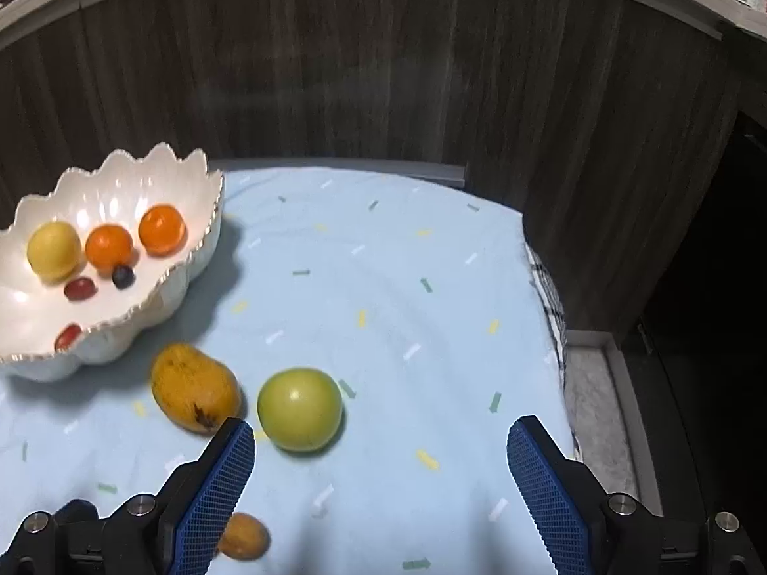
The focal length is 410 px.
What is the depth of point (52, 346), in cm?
25.4
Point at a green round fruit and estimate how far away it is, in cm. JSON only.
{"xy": [299, 401], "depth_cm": 20.2}
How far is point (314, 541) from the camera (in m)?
0.186
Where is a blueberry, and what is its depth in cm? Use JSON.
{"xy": [124, 274], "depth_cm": 29.6}
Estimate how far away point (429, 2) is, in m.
0.382
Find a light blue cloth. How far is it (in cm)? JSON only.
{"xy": [448, 354], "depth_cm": 26.9}
